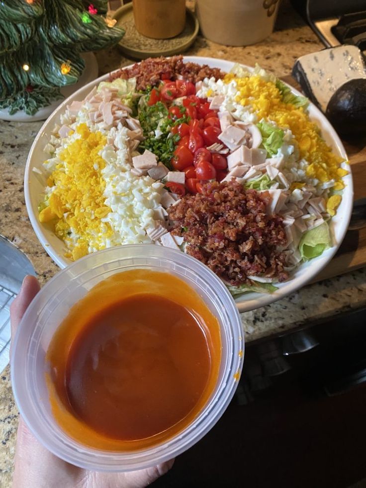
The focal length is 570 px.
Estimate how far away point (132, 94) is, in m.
0.419
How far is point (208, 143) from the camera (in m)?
0.393
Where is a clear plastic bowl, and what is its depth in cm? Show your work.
Pixel: (60, 308)
Edge pixels: (18, 407), (225, 290)
Apparent size = √((225 - 18)² + (407 - 290)²) = 238 px
Real size ≈ 11.7 cm
Distance = focal length · real size / apparent size = 570 · 11.7 / 238 = 28.0 cm
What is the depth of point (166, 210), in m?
0.369
